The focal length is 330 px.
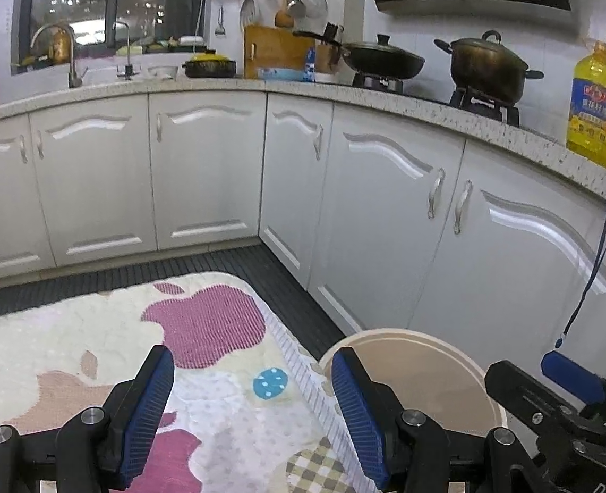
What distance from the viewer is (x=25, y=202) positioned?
90.0 cm

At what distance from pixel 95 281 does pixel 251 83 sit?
1008 millimetres

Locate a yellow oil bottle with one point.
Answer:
[597,103]

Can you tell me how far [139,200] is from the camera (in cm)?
116.7

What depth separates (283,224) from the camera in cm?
128.4

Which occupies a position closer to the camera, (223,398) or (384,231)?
(223,398)

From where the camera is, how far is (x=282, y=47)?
1.346m

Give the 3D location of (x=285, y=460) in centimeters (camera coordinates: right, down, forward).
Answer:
(-0.8, 15.4, 20.1)

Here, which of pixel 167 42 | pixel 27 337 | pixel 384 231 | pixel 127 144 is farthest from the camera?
pixel 167 42

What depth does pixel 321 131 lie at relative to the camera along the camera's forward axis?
0.961 meters

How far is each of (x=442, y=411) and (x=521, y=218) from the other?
0.343 metres

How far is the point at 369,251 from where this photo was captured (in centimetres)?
85.3

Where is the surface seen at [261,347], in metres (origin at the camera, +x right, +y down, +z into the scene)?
(-0.039, 0.097, 0.302)

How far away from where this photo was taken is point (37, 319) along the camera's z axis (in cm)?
27.0

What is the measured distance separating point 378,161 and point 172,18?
1497 mm

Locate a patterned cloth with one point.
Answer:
(44, 407)

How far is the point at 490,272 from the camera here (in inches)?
21.42

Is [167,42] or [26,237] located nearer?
[26,237]

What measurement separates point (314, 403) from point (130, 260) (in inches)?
49.20
